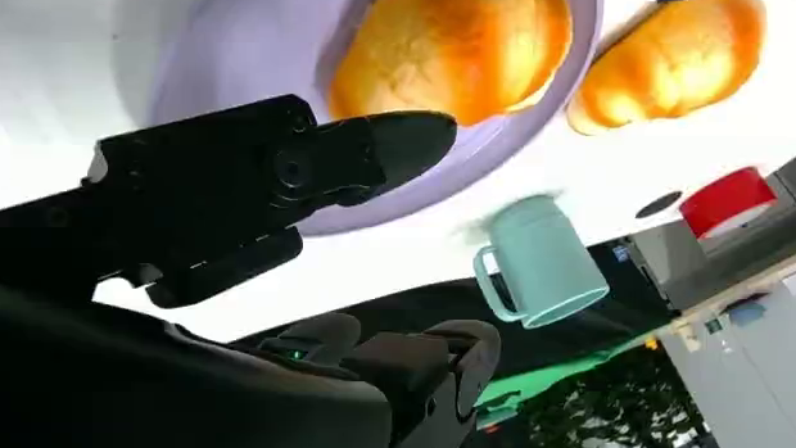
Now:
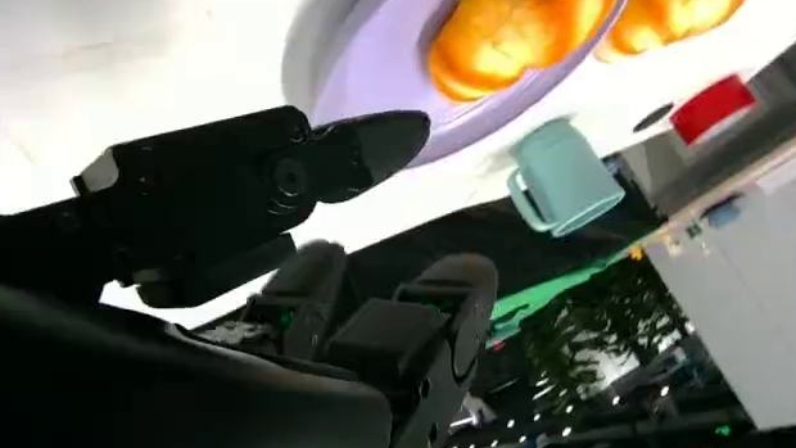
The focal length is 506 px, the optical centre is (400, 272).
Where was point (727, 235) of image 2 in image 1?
[750, 335]
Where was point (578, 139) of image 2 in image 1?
[560, 220]
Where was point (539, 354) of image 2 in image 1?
[545, 437]
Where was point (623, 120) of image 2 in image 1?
[619, 206]
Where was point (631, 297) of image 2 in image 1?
[646, 386]
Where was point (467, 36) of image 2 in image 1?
[363, 75]
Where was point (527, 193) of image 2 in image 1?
[495, 276]
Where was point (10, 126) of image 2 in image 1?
out of view
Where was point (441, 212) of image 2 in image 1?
[406, 285]
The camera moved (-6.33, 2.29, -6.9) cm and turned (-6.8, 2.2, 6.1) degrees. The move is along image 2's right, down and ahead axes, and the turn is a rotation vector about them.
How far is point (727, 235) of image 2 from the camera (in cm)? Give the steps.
In image 1: (750, 335)
Lens distortion: small
With the camera's turn undone = (750, 335) rotated by (6.8, -2.2, -6.1) degrees = (722, 239)
Shift in x = 722 - 727 = -5 px, too small to triangulate
Depth ≈ 219.9 cm
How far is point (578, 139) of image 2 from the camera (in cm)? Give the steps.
In image 1: (560, 220)
Lens distortion: small
With the camera's turn undone = (560, 220) rotated by (6.8, -2.2, -6.1) degrees = (532, 143)
Shift in x = 532 - 578 = -46 px
Pixels from centre = 532 - 400 = 132 px
Depth = (focal length × move right - pixels from centre × move ahead) / shift = (506 × (-6.33) - 132 × (-6.9)) / (-46) = (-3202.98 - (-910.8)) / (-46) = -2292.18 / (-46) = 49.8 cm
